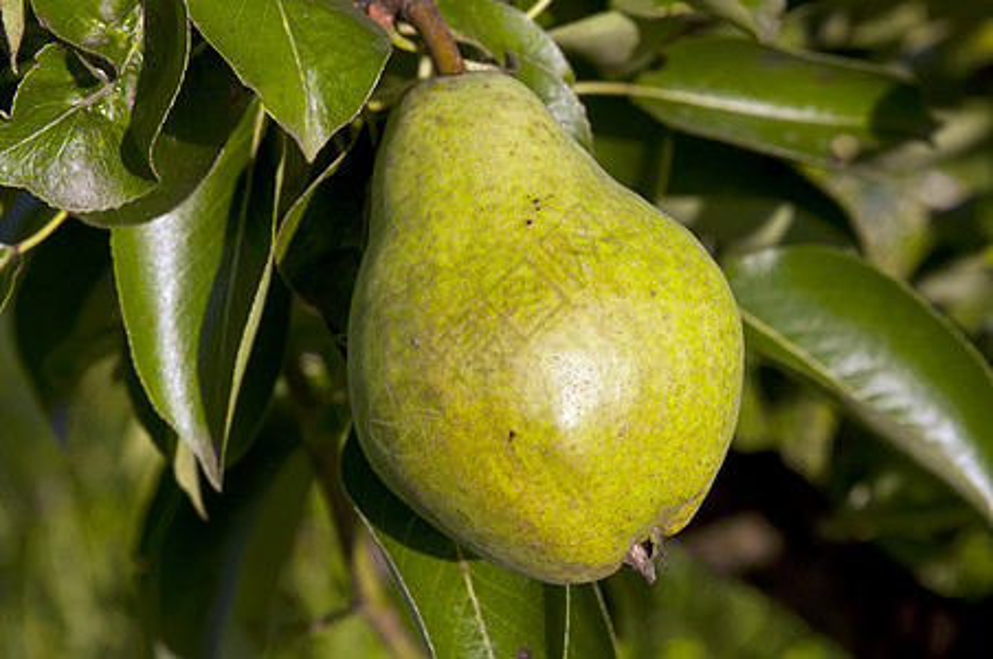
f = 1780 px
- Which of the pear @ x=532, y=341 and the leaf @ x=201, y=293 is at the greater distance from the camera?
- the leaf
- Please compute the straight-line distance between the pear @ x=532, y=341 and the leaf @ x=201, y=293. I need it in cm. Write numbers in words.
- nine centimetres
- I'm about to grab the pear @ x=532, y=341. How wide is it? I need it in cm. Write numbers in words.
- six centimetres
